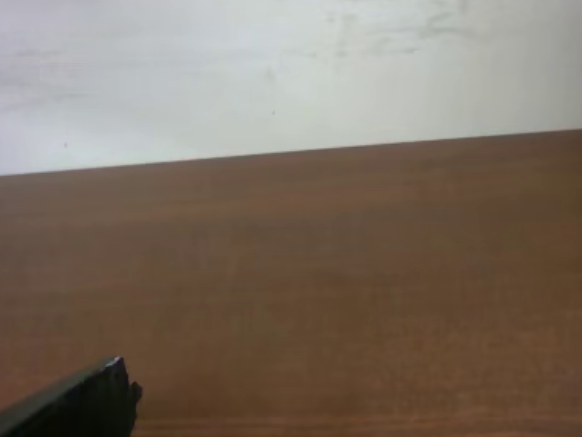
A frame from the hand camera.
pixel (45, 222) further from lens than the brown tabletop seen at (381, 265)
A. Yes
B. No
A
